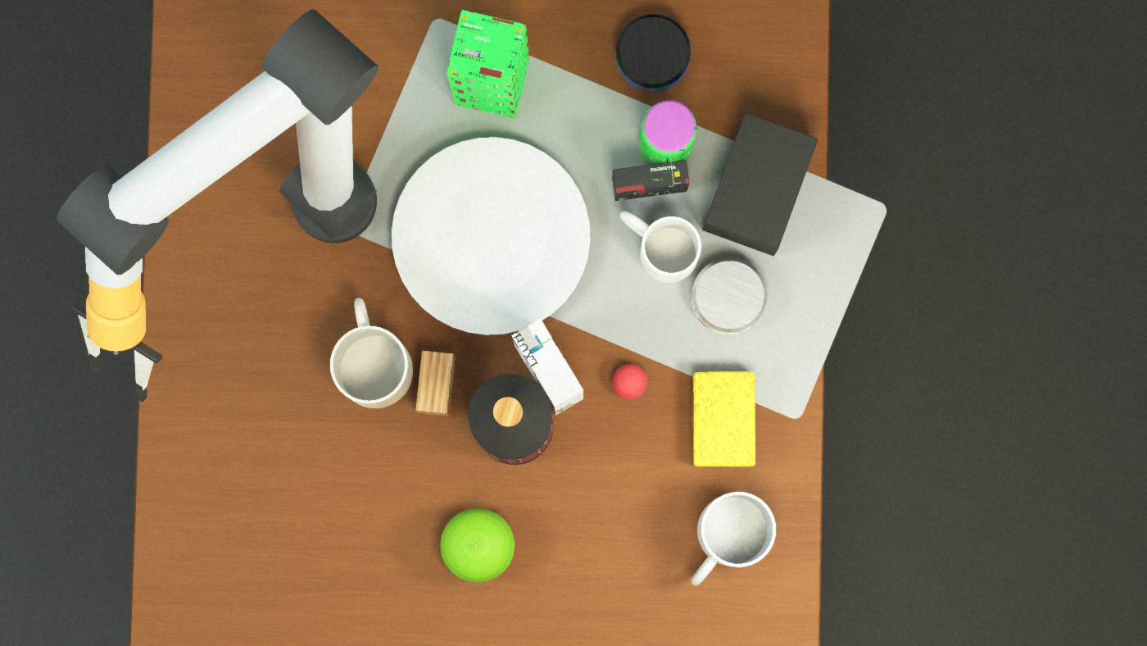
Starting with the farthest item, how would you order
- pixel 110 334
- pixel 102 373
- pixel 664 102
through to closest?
pixel 102 373 → pixel 664 102 → pixel 110 334

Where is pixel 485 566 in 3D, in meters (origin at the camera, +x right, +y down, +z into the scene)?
(-0.097, 0.269, 3.150)

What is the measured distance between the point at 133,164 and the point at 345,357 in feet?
3.385

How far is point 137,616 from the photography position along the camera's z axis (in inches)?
126.60

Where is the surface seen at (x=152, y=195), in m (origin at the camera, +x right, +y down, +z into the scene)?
(-0.400, -0.121, 2.709)

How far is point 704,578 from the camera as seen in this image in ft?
10.269

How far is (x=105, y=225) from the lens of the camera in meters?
2.730

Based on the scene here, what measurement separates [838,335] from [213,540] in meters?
1.227

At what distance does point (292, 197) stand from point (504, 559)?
18.25 inches

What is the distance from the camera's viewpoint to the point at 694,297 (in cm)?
321.0

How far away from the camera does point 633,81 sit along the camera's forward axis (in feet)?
10.608

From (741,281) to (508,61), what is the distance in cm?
38.5

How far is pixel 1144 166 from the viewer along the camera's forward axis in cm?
415.1

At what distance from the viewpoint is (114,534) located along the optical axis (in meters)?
4.110

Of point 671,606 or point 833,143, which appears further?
point 833,143

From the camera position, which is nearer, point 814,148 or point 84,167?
point 814,148

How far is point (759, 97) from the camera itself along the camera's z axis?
3.264 m
